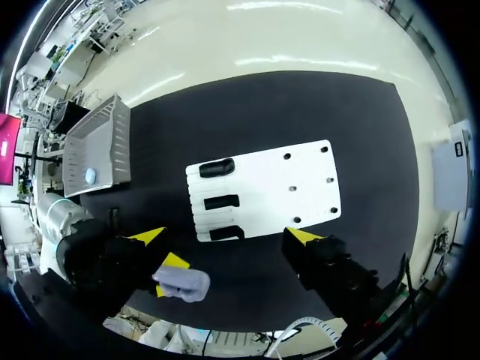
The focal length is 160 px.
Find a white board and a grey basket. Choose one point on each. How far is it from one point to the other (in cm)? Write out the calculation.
White board: at (279, 189), depth ~ 28.2 cm
Grey basket: at (97, 142), depth ~ 37.4 cm
Difference in the image plane ~ 54.0 cm
Depth difference = 37.4 - 28.2 = 9.2 cm
Straight-line distance = sqrt(difference in the image plane**2 + depth difference**2) = sqrt(54.0**2 + 9.2**2) = 54.8 cm
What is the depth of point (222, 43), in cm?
26.4
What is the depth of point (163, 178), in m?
0.323
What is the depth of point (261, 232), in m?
0.282
